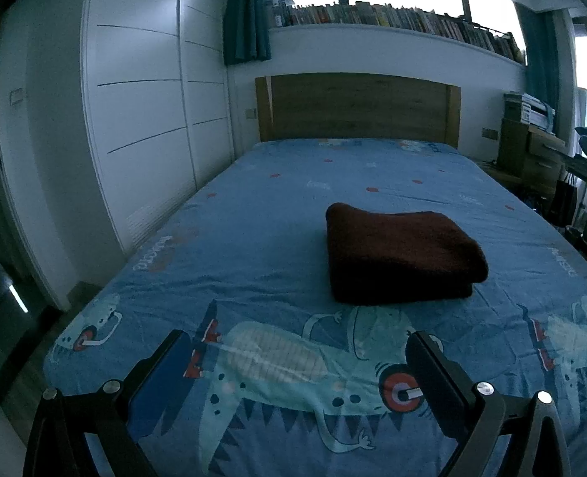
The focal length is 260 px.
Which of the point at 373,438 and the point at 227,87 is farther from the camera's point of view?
the point at 227,87

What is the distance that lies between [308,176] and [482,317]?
739 mm

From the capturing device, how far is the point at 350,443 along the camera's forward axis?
174mm

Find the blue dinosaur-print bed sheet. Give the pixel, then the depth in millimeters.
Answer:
[254,227], 559 millimeters

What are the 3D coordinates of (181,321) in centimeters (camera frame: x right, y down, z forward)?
(-15.3, 11.0, 31.7)

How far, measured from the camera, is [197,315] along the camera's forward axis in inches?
12.88

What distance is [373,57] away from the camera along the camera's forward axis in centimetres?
160.3

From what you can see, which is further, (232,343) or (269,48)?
(269,48)

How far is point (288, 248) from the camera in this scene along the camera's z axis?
1.569 feet

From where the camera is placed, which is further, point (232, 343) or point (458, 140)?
point (458, 140)

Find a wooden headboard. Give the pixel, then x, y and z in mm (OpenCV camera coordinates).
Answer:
(356,106), at (488, -1034, 1802)

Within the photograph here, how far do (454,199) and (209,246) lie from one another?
74.4cm

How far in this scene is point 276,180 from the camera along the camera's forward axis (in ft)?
2.887

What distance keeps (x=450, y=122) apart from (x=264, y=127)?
1531 millimetres

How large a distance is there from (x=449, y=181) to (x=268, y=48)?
5.807ft

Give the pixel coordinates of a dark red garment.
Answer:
[399,253]

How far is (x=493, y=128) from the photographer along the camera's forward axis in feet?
5.152

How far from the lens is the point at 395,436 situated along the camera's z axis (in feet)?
0.567

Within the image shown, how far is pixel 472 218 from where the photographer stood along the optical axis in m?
0.598

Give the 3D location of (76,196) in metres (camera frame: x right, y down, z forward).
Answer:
(-1.024, -0.221, 0.896)
